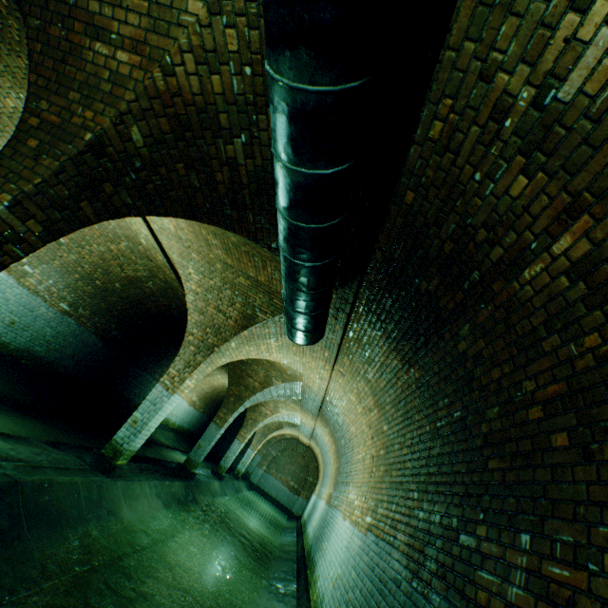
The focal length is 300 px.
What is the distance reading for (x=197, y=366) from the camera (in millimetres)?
6973

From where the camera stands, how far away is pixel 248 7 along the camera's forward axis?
7.28ft

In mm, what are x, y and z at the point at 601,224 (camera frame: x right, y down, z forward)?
(1557, -415, 1589)

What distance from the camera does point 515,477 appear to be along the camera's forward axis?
2.07 meters

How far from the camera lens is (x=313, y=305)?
11.8 ft

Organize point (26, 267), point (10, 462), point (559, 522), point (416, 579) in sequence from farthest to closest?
point (26, 267) > point (10, 462) > point (416, 579) > point (559, 522)

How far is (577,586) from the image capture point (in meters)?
1.39

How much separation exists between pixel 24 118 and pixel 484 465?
5.18 meters

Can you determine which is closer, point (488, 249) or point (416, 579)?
point (488, 249)

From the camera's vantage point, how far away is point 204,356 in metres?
7.02

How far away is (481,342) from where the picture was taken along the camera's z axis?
266 cm

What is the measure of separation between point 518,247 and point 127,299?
1124cm

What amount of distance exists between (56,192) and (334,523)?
8.96 meters

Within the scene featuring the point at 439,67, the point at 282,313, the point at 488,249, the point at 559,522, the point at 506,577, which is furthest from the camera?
the point at 282,313

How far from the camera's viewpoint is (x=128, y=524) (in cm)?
552

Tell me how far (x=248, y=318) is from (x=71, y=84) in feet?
15.3

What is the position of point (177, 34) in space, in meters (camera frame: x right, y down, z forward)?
(-0.99, -2.10, 2.38)

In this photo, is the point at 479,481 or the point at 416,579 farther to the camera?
the point at 416,579

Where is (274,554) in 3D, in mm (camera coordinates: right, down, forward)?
(-995, 8324, 10109)

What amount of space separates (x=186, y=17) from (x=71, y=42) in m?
1.33

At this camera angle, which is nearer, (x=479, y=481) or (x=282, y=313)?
(x=479, y=481)

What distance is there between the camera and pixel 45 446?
6.21 metres

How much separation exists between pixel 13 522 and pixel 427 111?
6000mm
